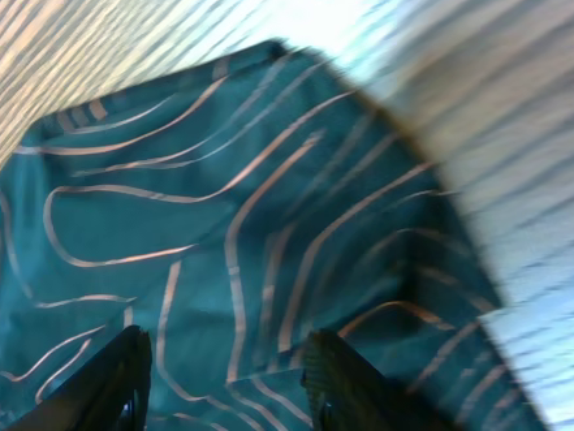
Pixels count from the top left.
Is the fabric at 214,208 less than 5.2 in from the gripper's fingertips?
Yes
